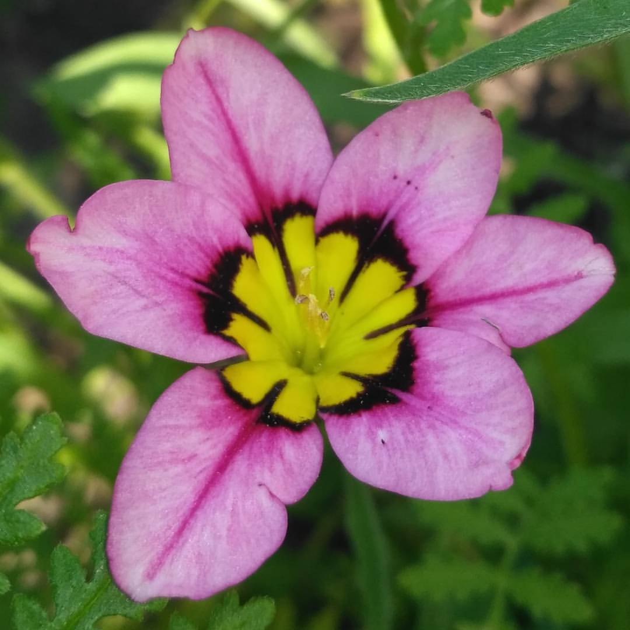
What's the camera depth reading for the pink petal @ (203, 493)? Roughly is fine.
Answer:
135 millimetres
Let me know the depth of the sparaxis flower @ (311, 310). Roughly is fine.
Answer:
155 millimetres
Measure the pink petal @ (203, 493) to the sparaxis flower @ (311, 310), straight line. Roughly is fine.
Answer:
28 millimetres
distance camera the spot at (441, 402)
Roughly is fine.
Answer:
141 millimetres
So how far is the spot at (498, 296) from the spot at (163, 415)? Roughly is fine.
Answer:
36 millimetres
